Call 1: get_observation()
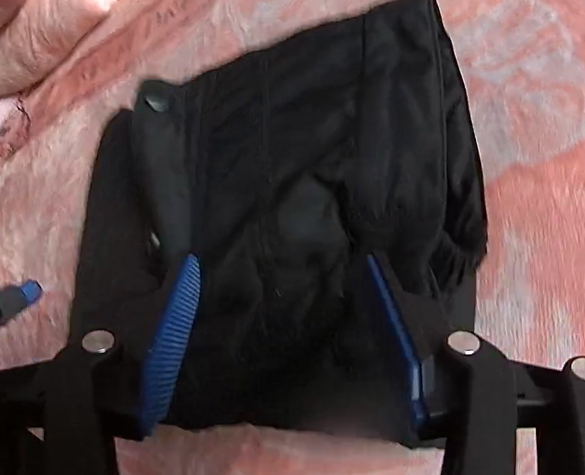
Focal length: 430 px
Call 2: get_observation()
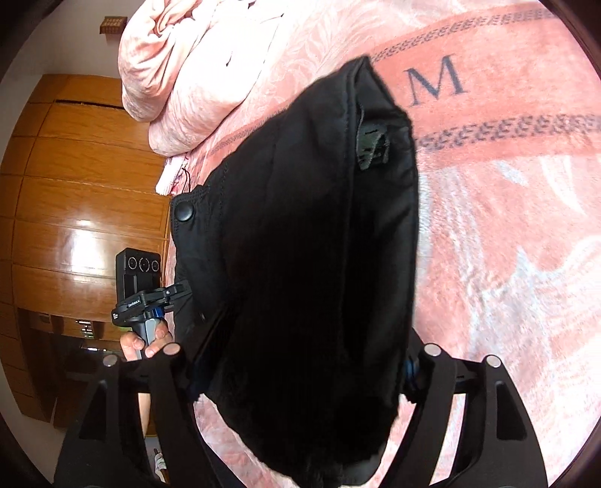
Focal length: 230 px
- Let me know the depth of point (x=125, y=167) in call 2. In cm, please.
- 153.8 centimeters
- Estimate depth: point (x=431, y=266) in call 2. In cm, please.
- 14.5 centimeters
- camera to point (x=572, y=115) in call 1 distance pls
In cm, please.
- 18.3 centimeters
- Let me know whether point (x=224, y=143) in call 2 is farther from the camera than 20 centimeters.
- Yes
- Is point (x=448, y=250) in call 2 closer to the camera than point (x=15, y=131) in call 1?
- Yes
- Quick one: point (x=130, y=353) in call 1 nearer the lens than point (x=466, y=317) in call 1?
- Yes
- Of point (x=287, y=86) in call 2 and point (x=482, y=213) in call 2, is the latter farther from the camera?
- No
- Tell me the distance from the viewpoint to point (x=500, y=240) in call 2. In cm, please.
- 10.6 centimeters
